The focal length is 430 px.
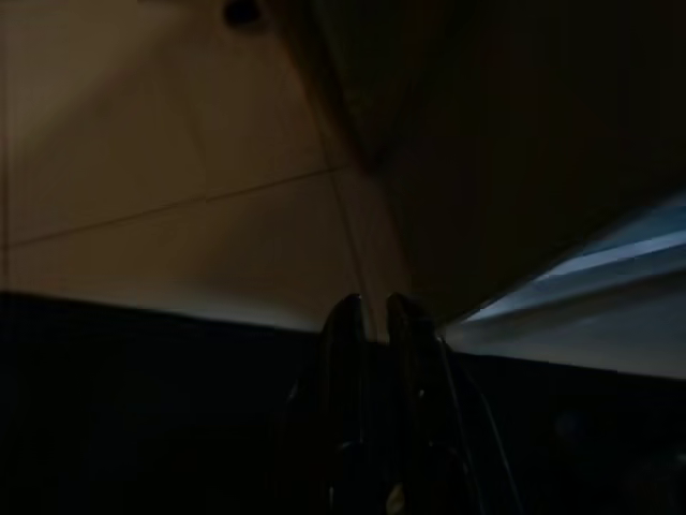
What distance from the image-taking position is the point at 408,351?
3.17 inches

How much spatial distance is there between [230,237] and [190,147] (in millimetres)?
201

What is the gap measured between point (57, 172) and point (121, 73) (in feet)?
0.759

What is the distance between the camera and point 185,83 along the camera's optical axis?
83.1 centimetres

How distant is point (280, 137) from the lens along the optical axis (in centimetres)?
80.7

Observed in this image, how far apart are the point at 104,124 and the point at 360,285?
58.8 centimetres

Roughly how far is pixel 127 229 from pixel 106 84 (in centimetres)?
30.3

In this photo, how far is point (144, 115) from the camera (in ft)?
2.686

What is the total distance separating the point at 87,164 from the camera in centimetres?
80.4

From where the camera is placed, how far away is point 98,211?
0.791 meters

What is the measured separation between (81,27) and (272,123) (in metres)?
0.465

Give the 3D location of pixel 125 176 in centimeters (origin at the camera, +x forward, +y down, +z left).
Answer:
(79.8, -15.5, 42.2)

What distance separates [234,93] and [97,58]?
298mm

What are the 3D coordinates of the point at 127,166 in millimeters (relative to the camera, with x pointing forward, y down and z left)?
(801, -174, 421)

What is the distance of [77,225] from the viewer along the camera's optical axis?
787 mm

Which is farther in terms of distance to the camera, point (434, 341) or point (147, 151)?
point (147, 151)

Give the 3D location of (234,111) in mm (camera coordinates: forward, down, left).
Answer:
(819, -284, 221)

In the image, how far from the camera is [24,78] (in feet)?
2.737

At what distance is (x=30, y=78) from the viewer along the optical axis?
83.5 centimetres

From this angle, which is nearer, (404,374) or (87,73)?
(404,374)

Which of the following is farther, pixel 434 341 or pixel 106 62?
pixel 106 62
